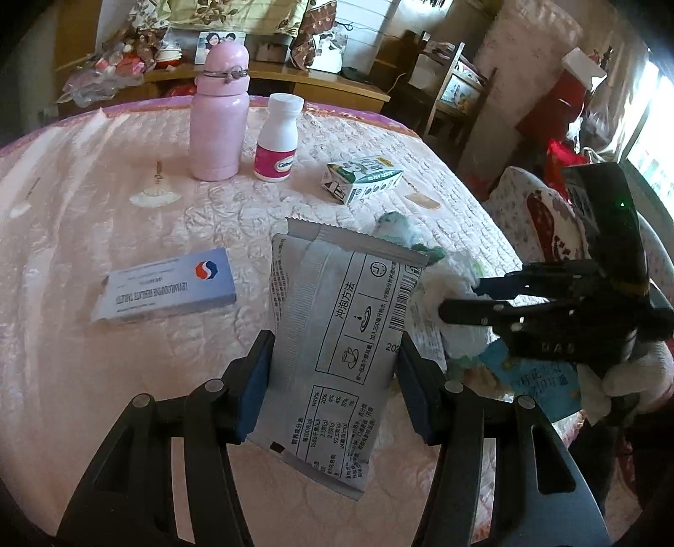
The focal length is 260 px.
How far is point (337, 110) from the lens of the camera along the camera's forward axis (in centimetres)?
57.0

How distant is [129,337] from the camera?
14.9 cm

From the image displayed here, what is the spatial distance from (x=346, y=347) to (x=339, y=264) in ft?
0.113

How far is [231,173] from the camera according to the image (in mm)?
285

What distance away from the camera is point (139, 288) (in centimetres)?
15.7

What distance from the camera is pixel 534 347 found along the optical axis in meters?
0.103

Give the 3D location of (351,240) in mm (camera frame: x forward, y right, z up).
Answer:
(120, 9, 16)

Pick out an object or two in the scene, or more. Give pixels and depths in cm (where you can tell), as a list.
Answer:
- quilted pink tablecloth (105,219)
- domed cap (223,62)
- pale blue flat medicine box (168,286): 16.8 cm
- small white-and-green carton (362,179): 30.0 cm
- magenta label (271,163): 28.1 cm
- flat silver-grey foil sachet (337,336): 10.1 cm

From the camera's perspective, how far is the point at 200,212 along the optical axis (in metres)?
0.241

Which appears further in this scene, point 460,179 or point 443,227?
point 460,179

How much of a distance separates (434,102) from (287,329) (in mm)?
1485

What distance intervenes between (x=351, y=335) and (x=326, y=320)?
1.2 centimetres

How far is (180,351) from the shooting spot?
0.525 ft

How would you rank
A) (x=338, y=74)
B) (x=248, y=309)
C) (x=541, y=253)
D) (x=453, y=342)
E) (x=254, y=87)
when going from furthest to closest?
(x=338, y=74)
(x=254, y=87)
(x=541, y=253)
(x=248, y=309)
(x=453, y=342)

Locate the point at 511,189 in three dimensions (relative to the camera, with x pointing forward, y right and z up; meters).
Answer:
(0.841, 0.729, 0.354)

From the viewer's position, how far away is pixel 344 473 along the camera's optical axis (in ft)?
0.292

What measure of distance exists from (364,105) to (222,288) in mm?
1423

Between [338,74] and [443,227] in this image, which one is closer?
[443,227]
